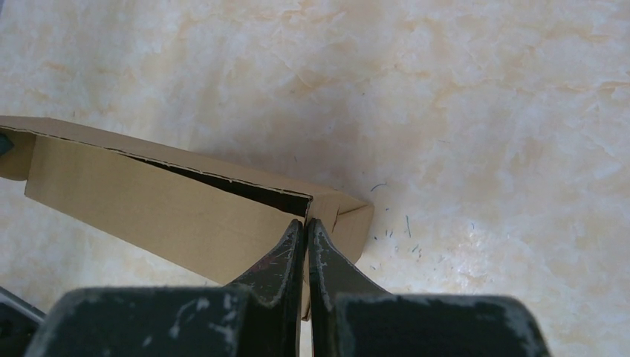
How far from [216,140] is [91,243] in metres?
0.262

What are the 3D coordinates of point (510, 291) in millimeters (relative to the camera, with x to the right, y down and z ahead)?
(203, 115, 330)

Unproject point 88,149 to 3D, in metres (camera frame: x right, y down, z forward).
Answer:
(-0.171, -0.024, 0.240)

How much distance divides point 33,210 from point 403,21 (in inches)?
24.41

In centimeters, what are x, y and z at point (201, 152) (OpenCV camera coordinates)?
(-15.1, -3.7, 42.8)

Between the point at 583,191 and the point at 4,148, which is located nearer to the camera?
the point at 4,148

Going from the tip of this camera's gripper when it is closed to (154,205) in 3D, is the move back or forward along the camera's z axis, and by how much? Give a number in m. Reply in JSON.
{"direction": "forward", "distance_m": 0.072}

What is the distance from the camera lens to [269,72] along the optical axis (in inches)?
15.89

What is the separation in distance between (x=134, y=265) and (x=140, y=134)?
0.188m

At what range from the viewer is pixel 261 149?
0.406 metres

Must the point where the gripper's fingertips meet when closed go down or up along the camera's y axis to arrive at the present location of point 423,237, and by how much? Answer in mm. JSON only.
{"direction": "down", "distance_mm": 42}

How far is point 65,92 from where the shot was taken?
496 mm

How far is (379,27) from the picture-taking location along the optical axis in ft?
1.206

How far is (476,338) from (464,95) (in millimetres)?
360

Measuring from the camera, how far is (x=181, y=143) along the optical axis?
0.437 metres

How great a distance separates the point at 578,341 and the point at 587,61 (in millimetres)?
276

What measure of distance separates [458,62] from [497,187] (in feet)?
0.456

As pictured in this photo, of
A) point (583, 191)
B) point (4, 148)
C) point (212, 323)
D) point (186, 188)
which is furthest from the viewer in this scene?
point (583, 191)

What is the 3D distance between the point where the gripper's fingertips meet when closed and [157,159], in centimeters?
12.0

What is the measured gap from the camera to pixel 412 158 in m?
0.357

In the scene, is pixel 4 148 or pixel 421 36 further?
pixel 421 36

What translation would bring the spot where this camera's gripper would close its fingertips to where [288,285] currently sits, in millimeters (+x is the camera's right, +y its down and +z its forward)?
(-3, 5, -70)

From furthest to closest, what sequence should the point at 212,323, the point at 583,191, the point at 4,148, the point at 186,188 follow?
the point at 583,191
the point at 4,148
the point at 186,188
the point at 212,323

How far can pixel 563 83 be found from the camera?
318 mm

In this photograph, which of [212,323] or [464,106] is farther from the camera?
[464,106]

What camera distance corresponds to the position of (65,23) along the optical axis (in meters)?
0.496

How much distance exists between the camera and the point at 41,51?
509 millimetres
